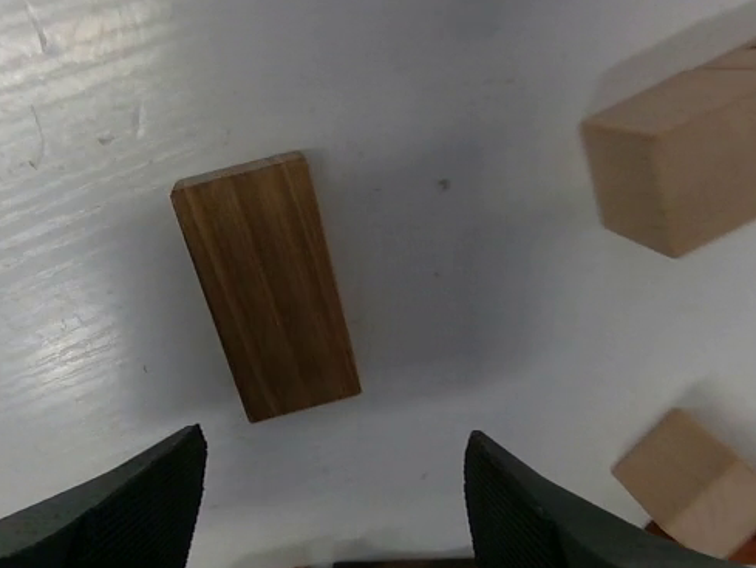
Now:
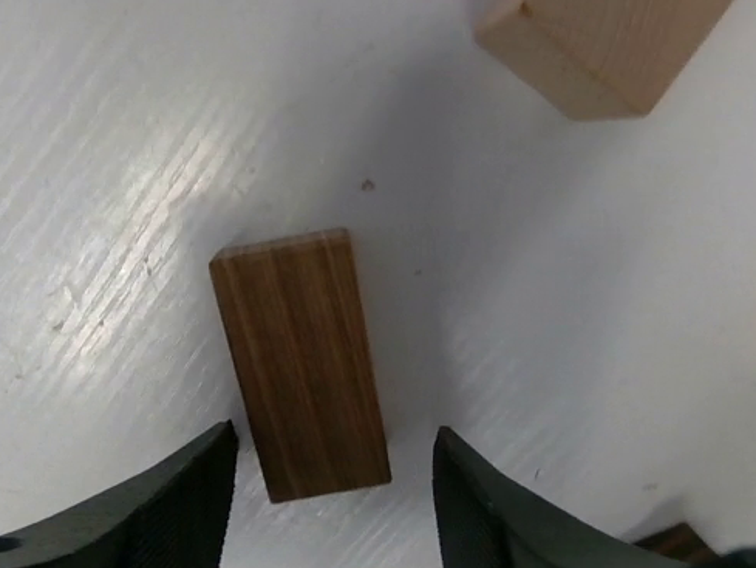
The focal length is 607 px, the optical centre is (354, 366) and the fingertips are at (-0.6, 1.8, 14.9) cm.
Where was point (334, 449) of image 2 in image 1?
[306, 366]
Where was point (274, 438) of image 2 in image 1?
[248, 363]
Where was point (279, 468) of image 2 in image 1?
[255, 390]
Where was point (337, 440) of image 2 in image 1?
[308, 357]
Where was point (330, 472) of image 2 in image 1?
[303, 388]
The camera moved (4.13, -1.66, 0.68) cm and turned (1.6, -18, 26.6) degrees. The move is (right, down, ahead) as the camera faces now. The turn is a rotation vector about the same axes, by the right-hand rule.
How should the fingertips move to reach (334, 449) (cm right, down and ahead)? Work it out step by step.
In image 1: (306, 366)
Lens distortion: small
Corrected for the turn = (306, 366) rotated by (-1.6, 18, -26.6) degrees = (502, 360)
Parallax in x = 502 − 334 = 168 px
Pixels from centre = 502 − 354 = 148 px
Depth = (focal length × move right − pixels from centre × move ahead) ÷ parallax = (607 × 4.13 − 148 × 0.68) ÷ 168 = (2506.91 − 100.64) ÷ 168 = 2406.27 ÷ 168 = 14.3 cm
Right of the camera = (x − centre x) × depth ÷ focal length = (334 − 354) × 14.3 ÷ 607 = -0.5 cm
Down from the camera = (y − centre y) × depth ÷ focal length = (449 − 366) × 14.3 ÷ 607 = 2.0 cm
Offset = (right, down, depth) − fingertips = (-0.5, 2.0, 14.3) − (-0.6, 1.8, 14.9) = (0.1, 0.2, -0.6) cm
Would closing now pinch that exact spot? yes
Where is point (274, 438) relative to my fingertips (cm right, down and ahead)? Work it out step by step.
In image 1: (248, 363)
Lens distortion: small
Corrected for the turn = (248, 363) rotated by (-1.6, 18, -26.6) degrees = (447, 383)
Parallax in x = 447 − 274 = 173 px
Pixels from centre = 447 − 354 = 93 px
Depth = (focal length × move right − pixels from centre × move ahead) ÷ parallax = (607 × 4.13 − 93 × 0.68) ÷ 173 = (2506.91 − 63.24) ÷ 173 = 2443.67 ÷ 173 = 14.1 cm
Right of the camera = (x − centre x) × depth ÷ focal length = (274 − 354) × 14.1 ÷ 607 = -1.9 cm
Down from the camera = (y − centre y) × depth ÷ focal length = (438 − 366) × 14.1 ÷ 607 = 1.7 cm
Offset = (right, down, depth) − fingertips = (-1.9, 1.7, 14.1) − (-0.6, 1.8, 14.9) = (-1.3, -0.1, -0.8) cm
Would closing now pinch that exact spot? yes
